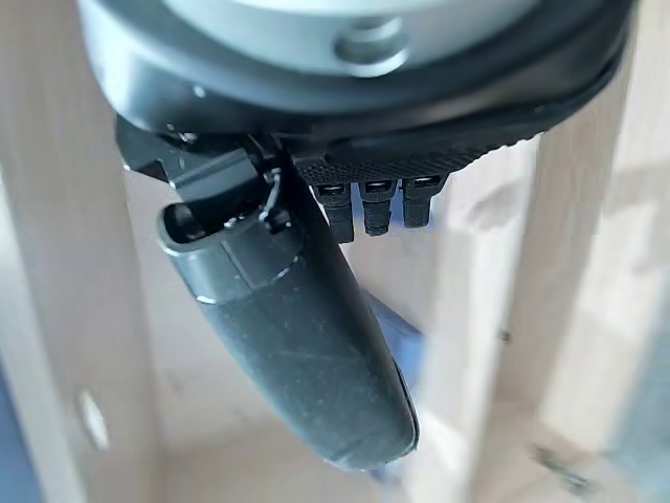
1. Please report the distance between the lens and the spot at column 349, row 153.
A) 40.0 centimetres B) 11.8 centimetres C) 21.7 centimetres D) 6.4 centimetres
D
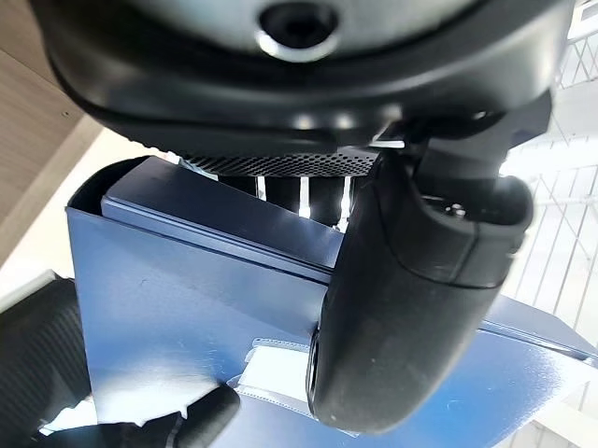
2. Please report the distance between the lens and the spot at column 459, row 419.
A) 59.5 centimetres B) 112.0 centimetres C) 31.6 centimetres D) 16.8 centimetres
D
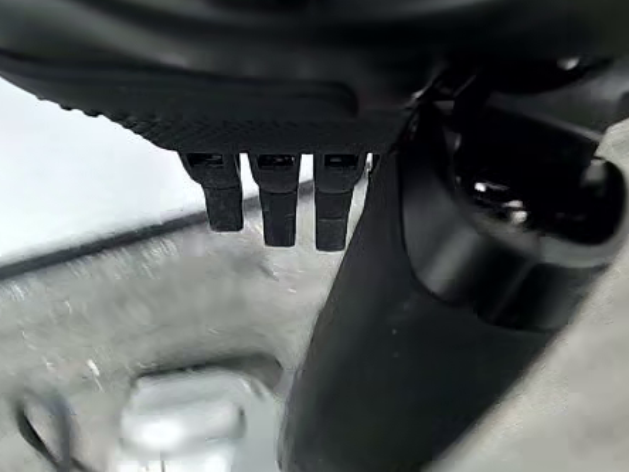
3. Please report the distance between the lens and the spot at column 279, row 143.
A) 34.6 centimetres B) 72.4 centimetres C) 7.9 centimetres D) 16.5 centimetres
C
